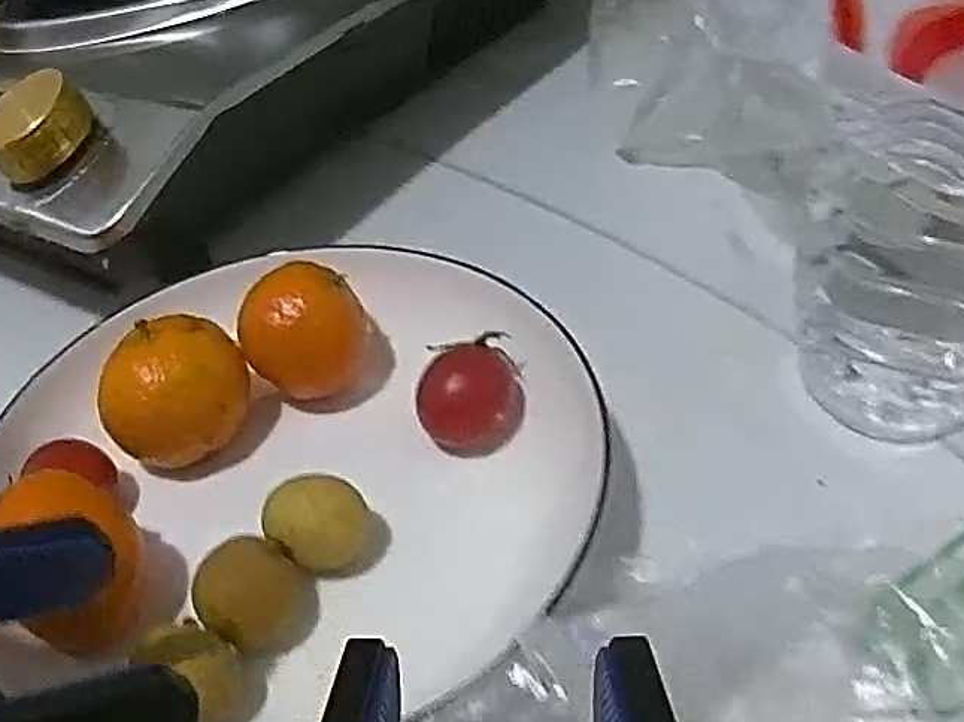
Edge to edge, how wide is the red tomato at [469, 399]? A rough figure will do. It measures about 3 cm.
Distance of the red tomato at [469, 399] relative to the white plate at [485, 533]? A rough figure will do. Around 4 cm.
